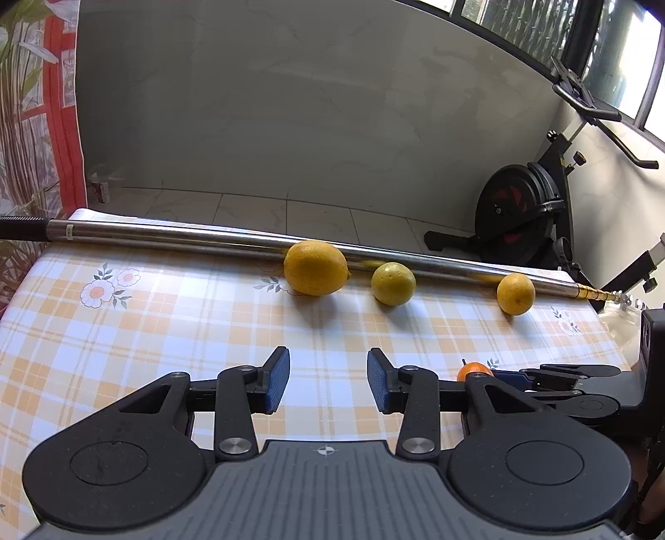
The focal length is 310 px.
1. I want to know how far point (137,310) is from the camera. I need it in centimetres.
25.2 cm
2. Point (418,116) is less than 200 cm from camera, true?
yes
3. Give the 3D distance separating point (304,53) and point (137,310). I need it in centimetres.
111.9 cm
